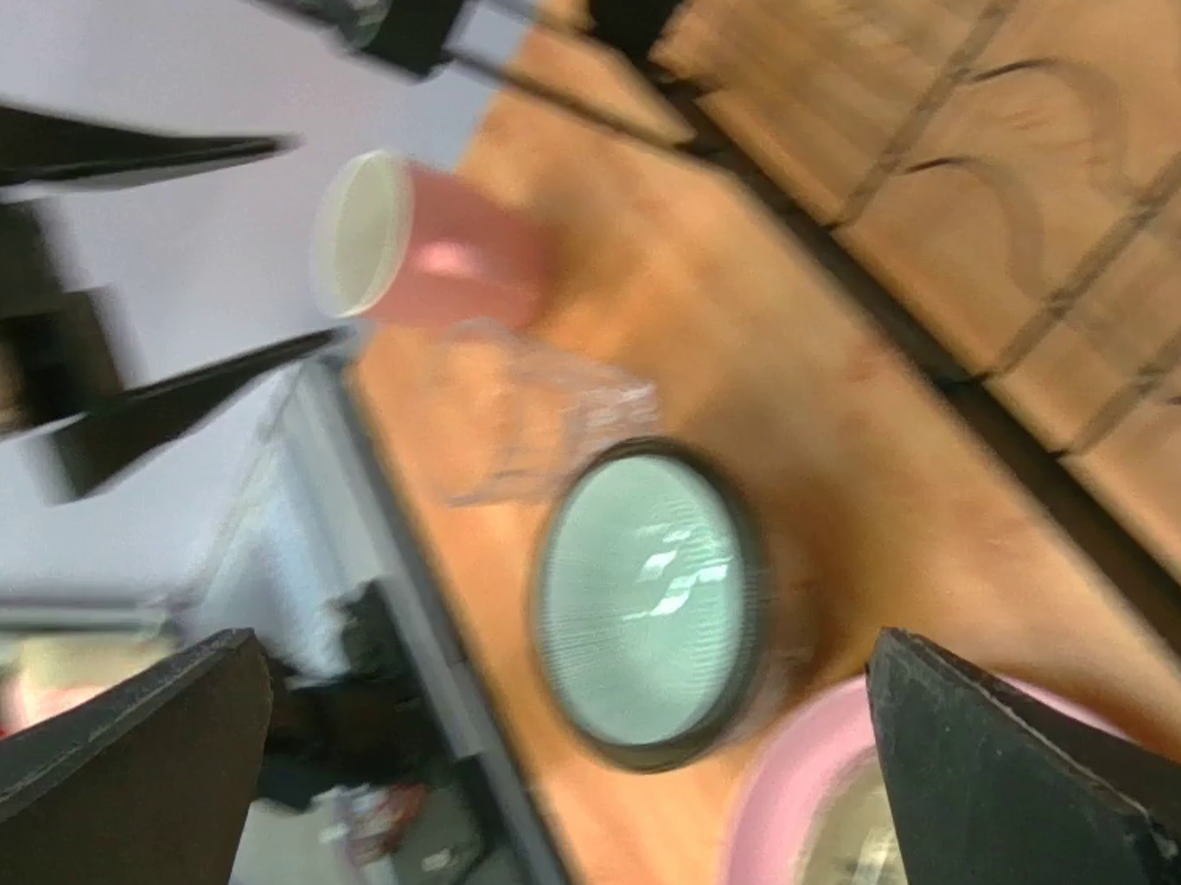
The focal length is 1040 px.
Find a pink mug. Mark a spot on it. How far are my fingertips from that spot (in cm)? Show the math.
Where the fingertips would meet: at (563, 653), depth ≈ 14.9 cm
Pink mug: at (434, 260), depth ≈ 49.7 cm
Ahead = object depth - fingertip depth = 49.7 - 14.9 = 34.8 cm
Right of the fingertips ≈ -6.3 cm
Down from the fingertips ≈ -14.9 cm
Distance = √(ahead² + right² + down²) = √(34.8² + (-6.3)² + (-14.9)²) = 38.4 cm
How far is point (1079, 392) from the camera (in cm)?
34.1
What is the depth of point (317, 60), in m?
0.630
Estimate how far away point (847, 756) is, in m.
0.378
